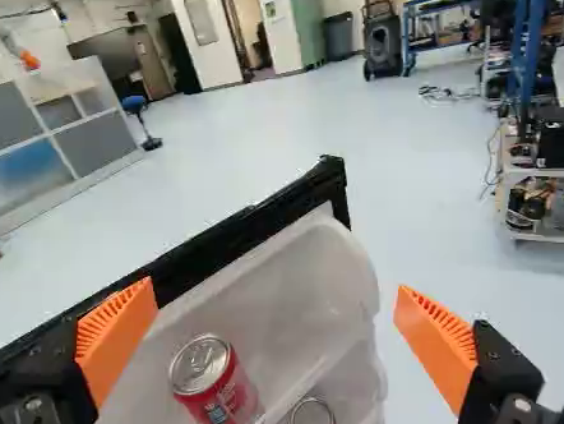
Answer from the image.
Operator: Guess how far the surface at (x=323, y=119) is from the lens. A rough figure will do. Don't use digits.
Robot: eleven feet
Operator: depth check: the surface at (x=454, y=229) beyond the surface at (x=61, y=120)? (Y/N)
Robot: N
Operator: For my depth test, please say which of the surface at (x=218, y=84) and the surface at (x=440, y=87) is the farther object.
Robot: the surface at (x=218, y=84)
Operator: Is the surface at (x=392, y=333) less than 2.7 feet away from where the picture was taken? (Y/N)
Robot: N
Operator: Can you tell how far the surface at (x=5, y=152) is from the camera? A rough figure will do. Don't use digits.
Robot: nine feet
